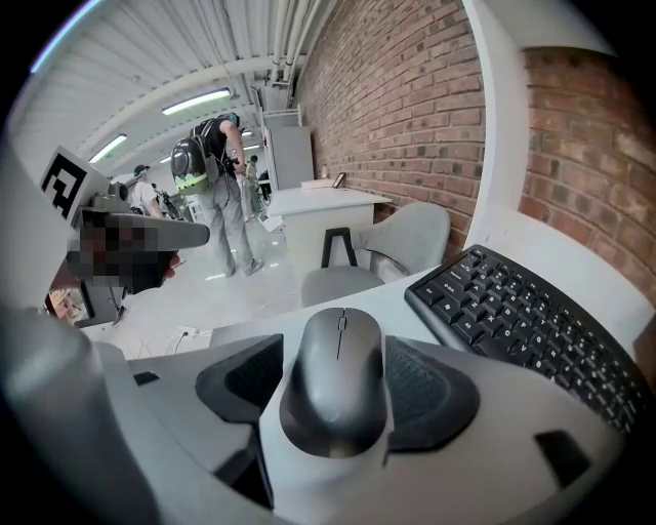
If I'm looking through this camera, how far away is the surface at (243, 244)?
138.2cm.
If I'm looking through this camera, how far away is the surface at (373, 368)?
7.9cm.
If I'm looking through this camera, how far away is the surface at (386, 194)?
78.6cm.
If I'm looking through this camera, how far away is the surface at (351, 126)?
90.4cm.
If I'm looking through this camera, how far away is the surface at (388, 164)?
70.0cm.
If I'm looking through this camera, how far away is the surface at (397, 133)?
57.5cm.
